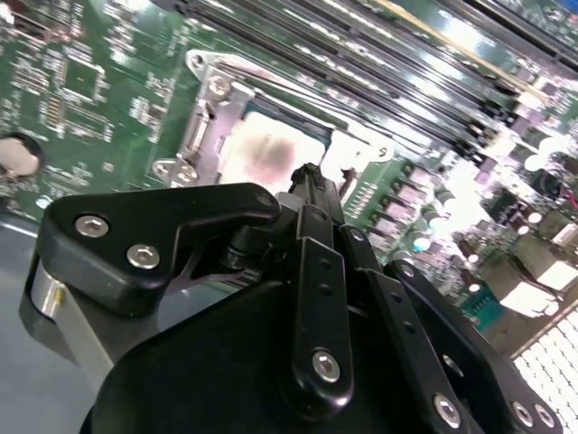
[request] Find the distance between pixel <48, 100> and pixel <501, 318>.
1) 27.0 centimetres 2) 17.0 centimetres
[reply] 1
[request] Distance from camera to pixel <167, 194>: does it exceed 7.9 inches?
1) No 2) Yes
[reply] 1
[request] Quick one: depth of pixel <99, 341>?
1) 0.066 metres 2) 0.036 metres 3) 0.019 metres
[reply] 1
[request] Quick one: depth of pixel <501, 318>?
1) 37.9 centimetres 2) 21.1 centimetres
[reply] 2
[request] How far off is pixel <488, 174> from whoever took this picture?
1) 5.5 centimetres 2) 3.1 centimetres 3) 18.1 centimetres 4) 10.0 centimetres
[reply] 3
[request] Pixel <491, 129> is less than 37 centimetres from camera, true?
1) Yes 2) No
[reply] 1
